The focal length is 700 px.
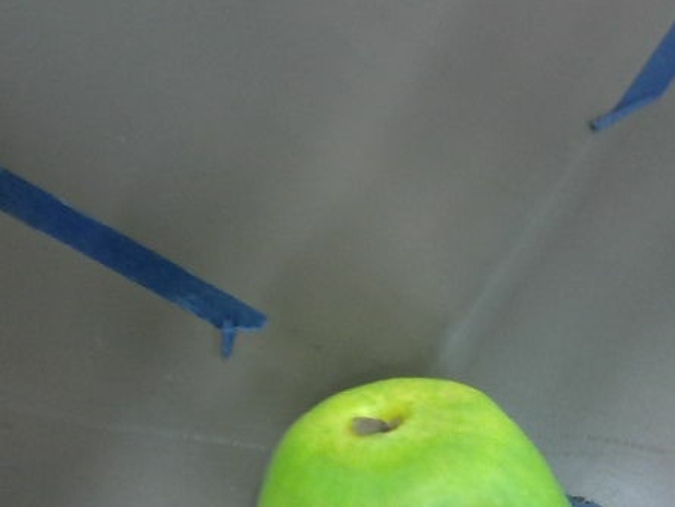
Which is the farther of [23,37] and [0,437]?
[0,437]

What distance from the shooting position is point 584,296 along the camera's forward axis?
0.700ft

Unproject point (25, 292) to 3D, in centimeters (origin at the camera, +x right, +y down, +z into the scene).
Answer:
(-8.3, 1.0, 18.5)

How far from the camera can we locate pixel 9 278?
0.184 meters

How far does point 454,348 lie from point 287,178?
72mm

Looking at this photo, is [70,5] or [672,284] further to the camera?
[672,284]

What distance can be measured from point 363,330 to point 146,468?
0.246 feet

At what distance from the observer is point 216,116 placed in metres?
0.183

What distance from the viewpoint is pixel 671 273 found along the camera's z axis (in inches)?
8.53

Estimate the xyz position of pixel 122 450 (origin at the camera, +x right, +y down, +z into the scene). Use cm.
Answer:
(-6.2, 5.7, 20.0)

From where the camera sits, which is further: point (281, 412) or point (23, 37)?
point (281, 412)

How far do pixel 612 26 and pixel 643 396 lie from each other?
0.376 feet

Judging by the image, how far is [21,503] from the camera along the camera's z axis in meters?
0.199

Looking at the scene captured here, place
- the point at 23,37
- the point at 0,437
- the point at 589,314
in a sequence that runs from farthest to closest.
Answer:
the point at 589,314 > the point at 0,437 > the point at 23,37

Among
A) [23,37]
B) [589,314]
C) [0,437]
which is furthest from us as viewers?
[589,314]

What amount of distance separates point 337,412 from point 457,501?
44mm

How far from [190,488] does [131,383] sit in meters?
0.038

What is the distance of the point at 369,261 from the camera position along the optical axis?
0.200m

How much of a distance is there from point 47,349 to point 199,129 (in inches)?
2.86

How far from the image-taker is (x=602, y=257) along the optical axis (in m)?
0.211

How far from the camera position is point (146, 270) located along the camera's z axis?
7.46 inches

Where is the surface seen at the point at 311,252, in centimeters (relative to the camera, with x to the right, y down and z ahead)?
(-0.7, 0.0, 19.6)

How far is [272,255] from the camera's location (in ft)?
0.638
